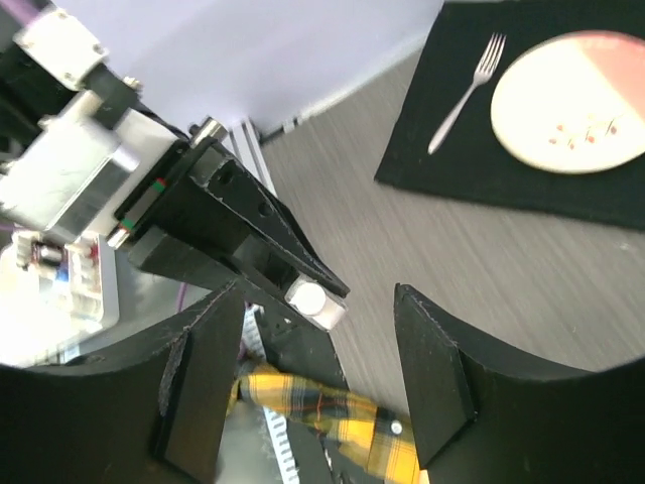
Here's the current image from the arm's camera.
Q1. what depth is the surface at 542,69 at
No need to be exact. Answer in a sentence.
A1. In camera coordinates, the surface at 542,69 has a depth of 55 cm.

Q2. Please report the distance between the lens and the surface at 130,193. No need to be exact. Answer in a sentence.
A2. From the viewpoint of this photo, the surface at 130,193 is 18 cm away.

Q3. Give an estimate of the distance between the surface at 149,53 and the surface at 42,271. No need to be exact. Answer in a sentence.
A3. The surface at 42,271 lies at a distance from the surface at 149,53 of about 45 cm.

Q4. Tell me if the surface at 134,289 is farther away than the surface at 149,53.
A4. Yes

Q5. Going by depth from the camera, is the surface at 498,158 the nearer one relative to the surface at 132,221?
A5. No

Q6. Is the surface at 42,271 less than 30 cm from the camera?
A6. No

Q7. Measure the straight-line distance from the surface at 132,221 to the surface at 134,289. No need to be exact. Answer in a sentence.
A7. The actual distance between the surface at 132,221 and the surface at 134,289 is close to 60 cm.

